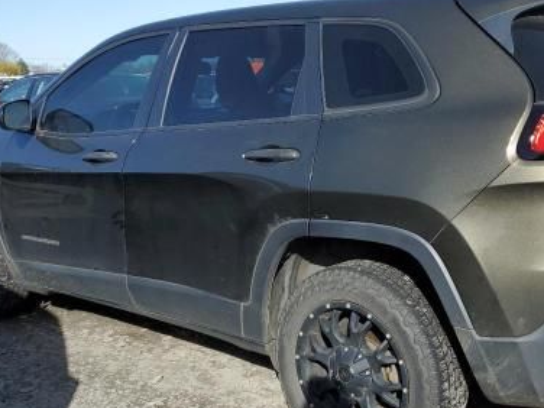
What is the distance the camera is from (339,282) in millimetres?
2613

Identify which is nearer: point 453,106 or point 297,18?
point 453,106

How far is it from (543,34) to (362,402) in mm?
1515

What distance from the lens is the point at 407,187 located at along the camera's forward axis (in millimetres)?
2345

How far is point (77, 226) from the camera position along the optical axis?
3.72m

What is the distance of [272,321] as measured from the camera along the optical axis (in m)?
2.96

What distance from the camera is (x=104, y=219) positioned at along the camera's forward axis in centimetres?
355

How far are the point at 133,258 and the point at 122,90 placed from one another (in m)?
0.90

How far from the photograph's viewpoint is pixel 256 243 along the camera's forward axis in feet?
9.37

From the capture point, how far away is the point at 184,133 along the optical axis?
3206 mm

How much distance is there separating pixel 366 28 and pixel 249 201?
0.83 m

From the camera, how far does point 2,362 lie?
3888mm

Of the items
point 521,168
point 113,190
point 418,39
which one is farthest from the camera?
point 113,190

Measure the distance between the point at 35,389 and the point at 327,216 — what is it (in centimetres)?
187

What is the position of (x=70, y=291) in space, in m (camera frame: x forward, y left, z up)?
(3.92, 1.09, -0.48)

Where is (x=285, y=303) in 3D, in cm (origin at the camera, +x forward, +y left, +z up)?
(287, -6, -41)

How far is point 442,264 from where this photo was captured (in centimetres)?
230

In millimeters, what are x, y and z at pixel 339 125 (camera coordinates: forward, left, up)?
(2634, -257, 301)

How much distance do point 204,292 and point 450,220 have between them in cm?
129

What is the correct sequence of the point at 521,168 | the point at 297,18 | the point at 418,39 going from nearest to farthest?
the point at 521,168 < the point at 418,39 < the point at 297,18

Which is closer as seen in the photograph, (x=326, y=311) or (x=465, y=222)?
(x=465, y=222)

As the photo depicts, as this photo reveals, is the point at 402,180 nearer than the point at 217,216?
Yes

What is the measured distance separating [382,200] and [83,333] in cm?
254
